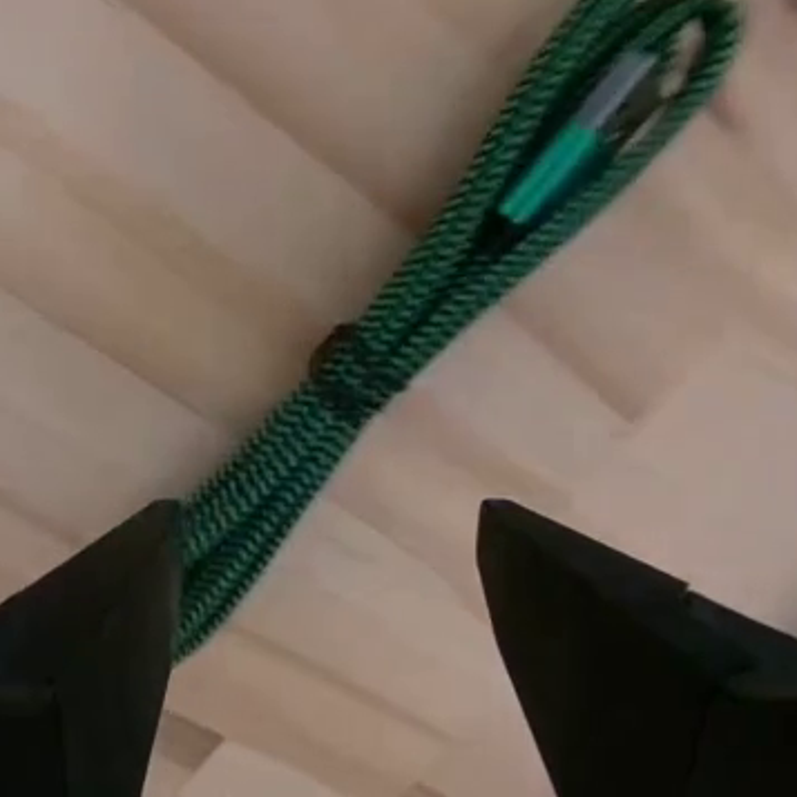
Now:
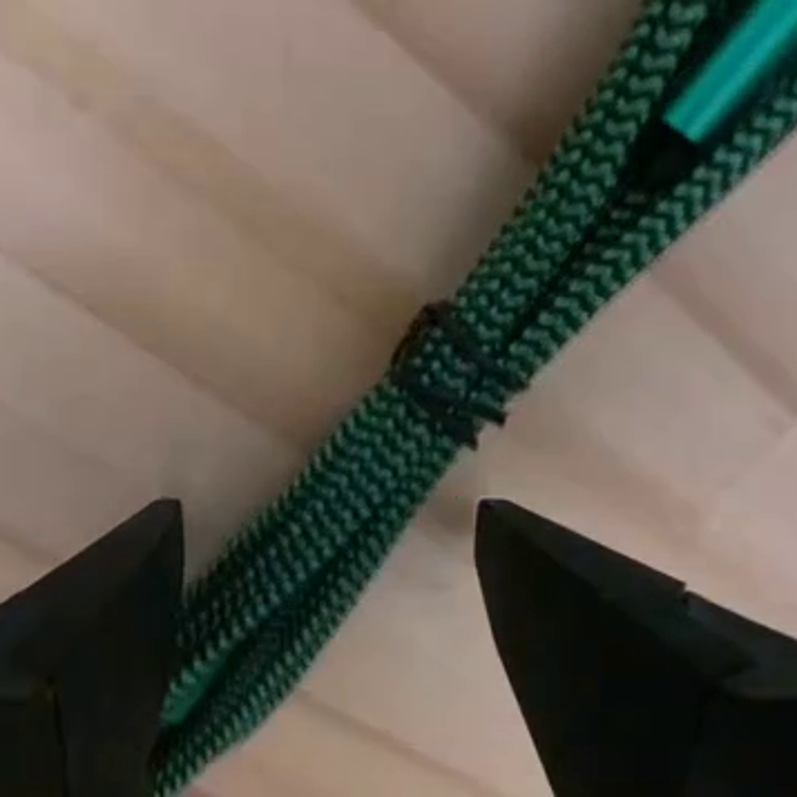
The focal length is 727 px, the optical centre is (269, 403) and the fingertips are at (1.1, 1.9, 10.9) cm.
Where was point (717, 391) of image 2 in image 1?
[564, 401]
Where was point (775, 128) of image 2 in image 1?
[580, 214]
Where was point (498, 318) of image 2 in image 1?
[386, 337]
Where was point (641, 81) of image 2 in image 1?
[486, 181]
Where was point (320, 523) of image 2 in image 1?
[247, 485]
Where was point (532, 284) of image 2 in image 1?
[409, 315]
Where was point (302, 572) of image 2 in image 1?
[226, 524]
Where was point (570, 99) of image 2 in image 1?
[431, 192]
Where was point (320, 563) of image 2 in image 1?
[241, 519]
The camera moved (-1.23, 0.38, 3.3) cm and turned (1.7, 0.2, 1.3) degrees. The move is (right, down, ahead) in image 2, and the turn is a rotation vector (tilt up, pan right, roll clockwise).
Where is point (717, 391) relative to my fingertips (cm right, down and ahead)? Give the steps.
Same point in image 1: (564, 401)
Lens distortion: small
Corrected for the turn = (564, 401) rotated by (-1.7, -0.2, -1.3) degrees = (561, 416)
Shift in x = 561 − 717 = -156 px
Pixels from centre = 561 − 269 = 292 px
Depth = (focal length × move right − pixels from centre × move ahead) / shift = (727 × (-1.23) − 292 × 3.3) / (-156) = (-894.21 − 963.6) / (-156) = -1857.81 / (-156) = 11.9 cm
Right of the camera = (x − centre x) × depth / focal length = (717 − 269) × 11.9 / 727 = 7.3 cm
Down from the camera = (y − centre y) × depth / focal length = (391 − 403) × 11.9 / 727 = -0.2 cm
From the fingertips = (right, down, depth) − fingertips = (7.3, -0.2, 11.9) − (1.1, 1.9, 10.9) = (6.2, -2.1, 1.0) cm
Between the fingers? no
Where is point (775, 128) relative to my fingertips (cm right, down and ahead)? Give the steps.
Same point in image 1: (580, 214)
Lens distortion: small
Corrected for the turn = (580, 214) rotated by (-1.7, -0.2, -1.3) degrees = (571, 230)
Shift in x = 571 − 775 = -204 px
Pixels from centre = 571 − 269 = 302 px
Depth = (focal length × move right − pixels from centre × move ahead) / shift = (727 × (-1.23) − 302 × 3.3) / (-204) = (-894.21 − 996.6) / (-204) = -1890.81 / (-204) = 9.3 cm
Right of the camera = (x − centre x) × depth / focal length = (775 − 269) × 9.3 / 727 = 6.5 cm
Down from the camera = (y − centre y) × depth / focal length = (128 − 403) × 9.3 / 727 = -3.5 cm
From the fingertips = (right, down, depth) − fingertips = (6.5, -3.5, 9.3) − (1.1, 1.9, 10.9) = (5.4, -5.4, -1.6) cm
Between the fingers? no
